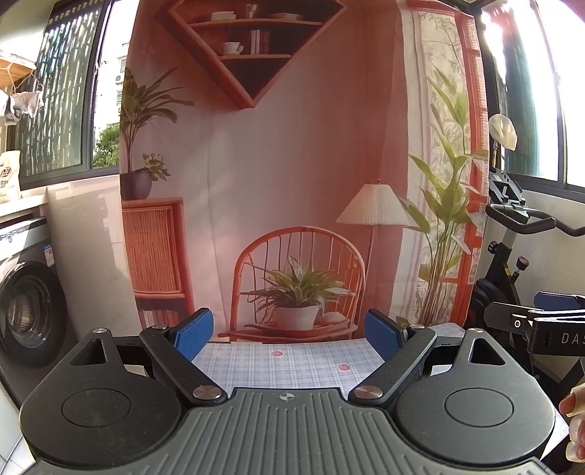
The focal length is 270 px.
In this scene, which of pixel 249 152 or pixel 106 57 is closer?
pixel 249 152

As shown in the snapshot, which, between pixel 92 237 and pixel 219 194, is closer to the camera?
pixel 219 194

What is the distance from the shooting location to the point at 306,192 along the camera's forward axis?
0.745m

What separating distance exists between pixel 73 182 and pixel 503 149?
2.318 metres

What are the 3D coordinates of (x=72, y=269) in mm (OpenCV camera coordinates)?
(-1097, 114, 1088)

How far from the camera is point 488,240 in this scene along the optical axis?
0.981 metres

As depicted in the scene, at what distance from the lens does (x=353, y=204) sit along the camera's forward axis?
76.6 cm

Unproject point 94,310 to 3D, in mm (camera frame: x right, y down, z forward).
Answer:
(-1013, 336, 1157)

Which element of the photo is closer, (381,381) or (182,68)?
(381,381)

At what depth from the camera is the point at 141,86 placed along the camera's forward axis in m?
0.611

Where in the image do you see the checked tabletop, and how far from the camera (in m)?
(292,365), 0.660 m

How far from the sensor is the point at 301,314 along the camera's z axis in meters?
0.849

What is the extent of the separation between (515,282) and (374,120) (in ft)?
3.160

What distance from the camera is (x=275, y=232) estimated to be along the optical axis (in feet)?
2.520

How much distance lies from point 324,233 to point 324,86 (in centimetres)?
42.5

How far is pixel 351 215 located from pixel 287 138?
0.284 m

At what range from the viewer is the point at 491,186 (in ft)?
2.690

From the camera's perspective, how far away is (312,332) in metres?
0.870
